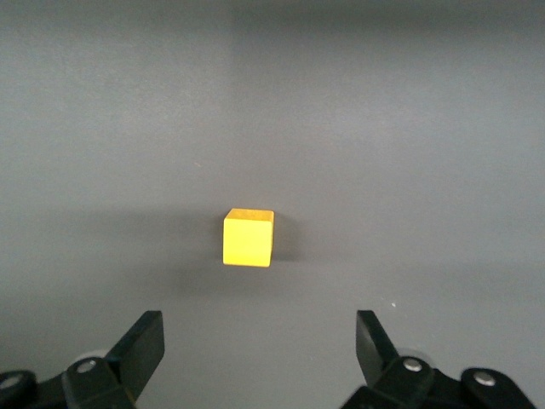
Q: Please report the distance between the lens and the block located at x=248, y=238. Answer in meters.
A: Maybe 0.326 meters.
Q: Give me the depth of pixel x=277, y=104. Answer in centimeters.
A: I'd estimate 35.5 centimeters.
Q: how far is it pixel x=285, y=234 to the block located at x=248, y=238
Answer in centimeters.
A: About 6.9 centimeters, straight-line.
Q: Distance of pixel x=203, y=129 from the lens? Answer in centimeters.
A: I'd estimate 36.2 centimeters.
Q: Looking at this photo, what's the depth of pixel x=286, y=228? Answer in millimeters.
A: Looks like 382 millimeters.
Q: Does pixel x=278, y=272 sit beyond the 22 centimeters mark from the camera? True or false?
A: true
